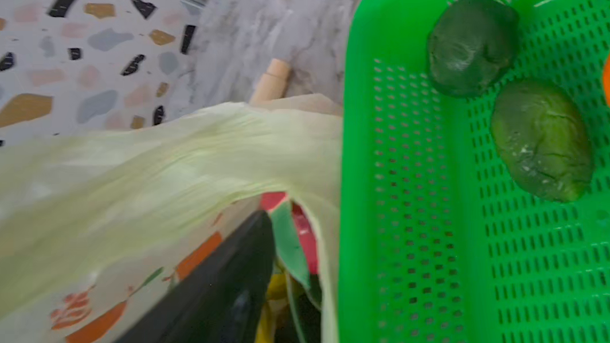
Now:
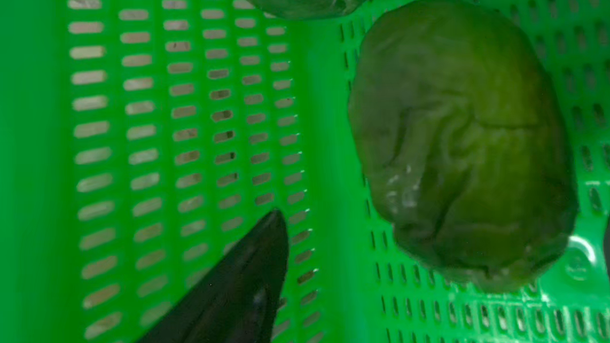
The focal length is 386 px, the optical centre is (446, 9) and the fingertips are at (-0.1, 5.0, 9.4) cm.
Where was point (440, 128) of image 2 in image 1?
[533, 116]
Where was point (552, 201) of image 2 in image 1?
[580, 151]
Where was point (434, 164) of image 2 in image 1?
[533, 131]
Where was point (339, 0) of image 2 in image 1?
[479, 85]
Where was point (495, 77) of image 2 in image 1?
[554, 100]
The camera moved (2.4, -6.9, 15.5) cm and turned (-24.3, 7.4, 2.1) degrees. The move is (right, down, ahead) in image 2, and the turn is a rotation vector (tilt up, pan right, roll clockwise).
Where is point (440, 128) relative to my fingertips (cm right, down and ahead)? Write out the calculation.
Same point in image 1: (533, 116)
Lens distortion: small
With the camera's turn undone = (533, 116) rotated by (24.3, -7.4, -2.1) degrees = (480, -54)
Disparity in y = -54 − 128 = -182 px
Pixels from centre = -54 − 9 = -63 px
Depth = (focal length × move down − pixels from centre × move ahead) / disparity = (386 × (-6.9) − (-63) × 15.5) / (-182) = (-2663.4 − (-976.5)) / (-182) = -1686.9 / (-182) = 9.3 cm
Right of the camera ≈ -0.2 cm
Down from the camera ≈ 2.6 cm
From the fingertips = (right, down, depth) − fingertips = (-0.2, 2.6, 9.3) − (-0.1, 5.0, 9.4) = (-0.1, -2.4, -0.1) cm
Would the fingertips close on that exact spot? no
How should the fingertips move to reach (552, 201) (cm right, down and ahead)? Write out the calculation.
Same point in image 1: (580, 151)
Lens distortion: small
With the camera's turn undone = (580, 151) rotated by (24.3, -7.4, -2.1) degrees = (522, -24)
Disparity in y = -24 − 201 = -225 px
Pixels from centre = -24 − 9 = -33 px
Depth = (focal length × move down − pixels from centre × move ahead) / disparity = (386 × (-6.9) − (-33) × 15.5) / (-225) = (-2663.4 − (-511.5)) / (-225) = -2151.9 / (-225) = 9.6 cm
Right of the camera ≈ 2.6 cm
Down from the camera ≈ 4.4 cm
From the fingertips = (right, down, depth) − fingertips = (2.6, 4.4, 9.6) − (-0.1, 5.0, 9.4) = (2.7, -0.6, 0.2) cm
Would the fingertips close on that exact spot? maybe
